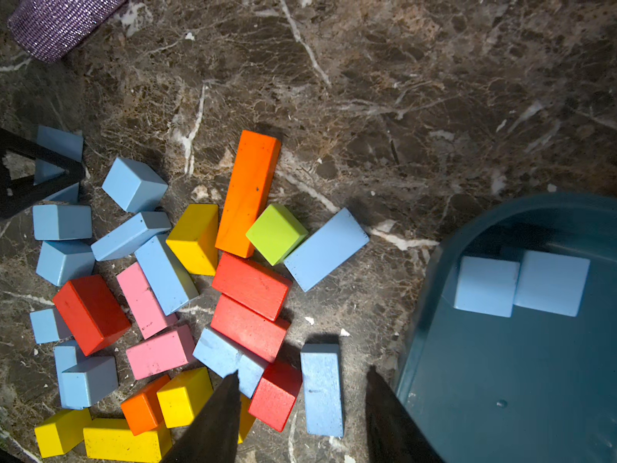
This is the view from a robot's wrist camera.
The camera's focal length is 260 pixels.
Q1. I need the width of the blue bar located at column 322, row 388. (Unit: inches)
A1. Approximately 1.1 in.

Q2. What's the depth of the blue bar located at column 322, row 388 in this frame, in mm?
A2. It's roughly 195 mm from the lens.

